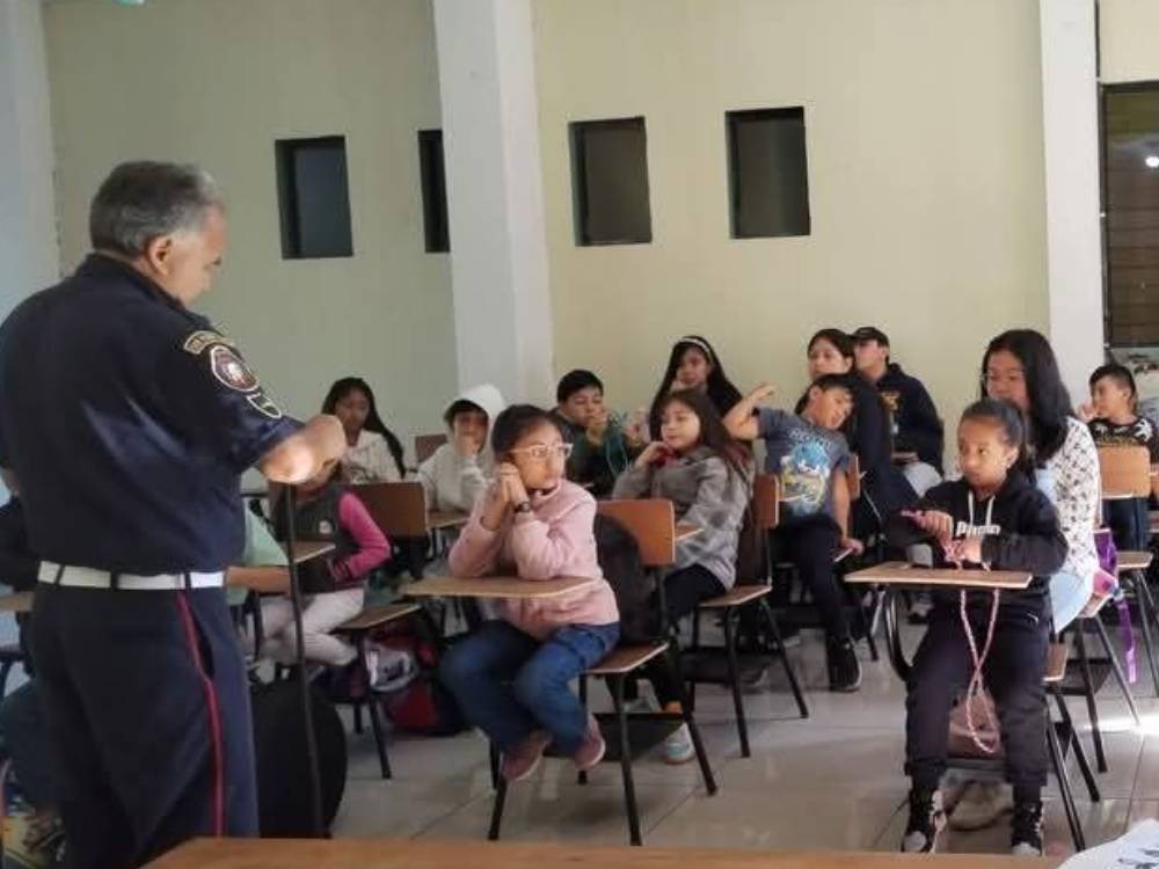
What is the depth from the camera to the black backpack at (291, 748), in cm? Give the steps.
Opposite edges: (296, 679), (305, 837)
Physical size parallel to the image plane ~ 35.3 cm
Size in pixels = sqrt((305 - 296)**2 + (837 - 679)**2) = 158 px
Focal length ~ 1650 px
Distance from the camera = focal length * physical size / size in pixels = 1650 * 35.3 / 158 = 368.6 cm
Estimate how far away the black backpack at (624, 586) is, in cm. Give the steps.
Opposite edges: (608, 515), (642, 643)
Physical size parallel to the image plane ~ 35.8 cm
Size in pixels = sqrt((642 - 608)**2 + (643 - 515)**2) = 132 px
Distance from the camera = focal length * physical size / size in pixels = 1650 * 35.8 / 132 = 447.5 cm
